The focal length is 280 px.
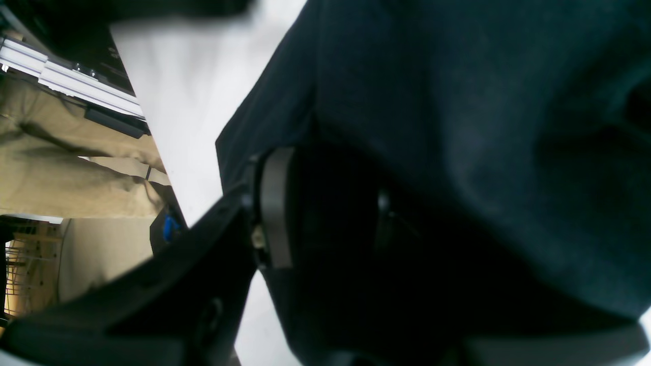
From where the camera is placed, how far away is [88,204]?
85.4 cm

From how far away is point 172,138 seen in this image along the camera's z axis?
25.6 cm

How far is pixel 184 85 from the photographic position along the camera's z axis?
0.867 feet

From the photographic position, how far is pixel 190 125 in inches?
9.57

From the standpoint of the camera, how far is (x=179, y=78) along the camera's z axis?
0.897 feet

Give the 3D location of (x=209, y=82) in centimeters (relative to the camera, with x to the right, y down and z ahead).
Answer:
(-10.1, -8.8, 24.2)

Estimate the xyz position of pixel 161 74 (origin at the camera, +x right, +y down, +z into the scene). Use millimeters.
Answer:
(-176, -116, 296)

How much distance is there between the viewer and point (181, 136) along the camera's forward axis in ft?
0.81

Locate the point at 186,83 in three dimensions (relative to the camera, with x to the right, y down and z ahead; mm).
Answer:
(-133, -95, 264)

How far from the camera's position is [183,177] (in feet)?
0.76

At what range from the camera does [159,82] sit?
0.29m

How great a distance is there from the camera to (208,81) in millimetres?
243
